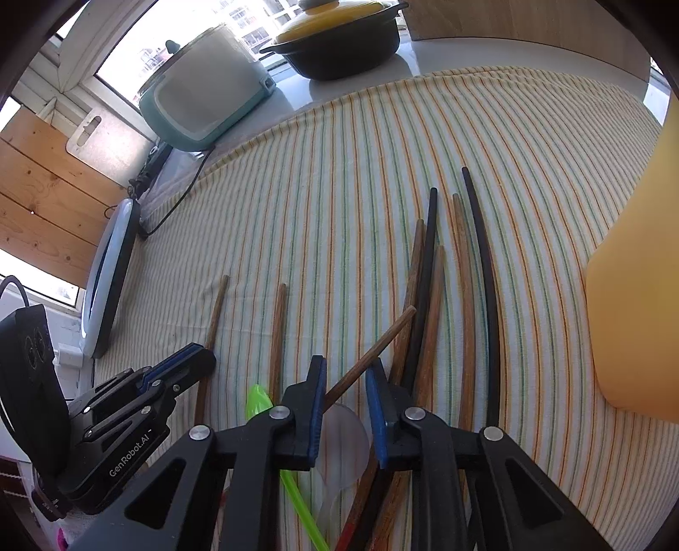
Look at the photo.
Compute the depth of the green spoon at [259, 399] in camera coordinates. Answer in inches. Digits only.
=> 5.5
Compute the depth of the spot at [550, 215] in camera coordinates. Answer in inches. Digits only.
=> 4.4
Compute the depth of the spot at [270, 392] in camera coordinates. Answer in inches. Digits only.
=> 5.7
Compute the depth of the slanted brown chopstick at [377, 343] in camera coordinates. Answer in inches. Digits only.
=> 4.7
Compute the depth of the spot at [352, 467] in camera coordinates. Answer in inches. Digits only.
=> 4.6
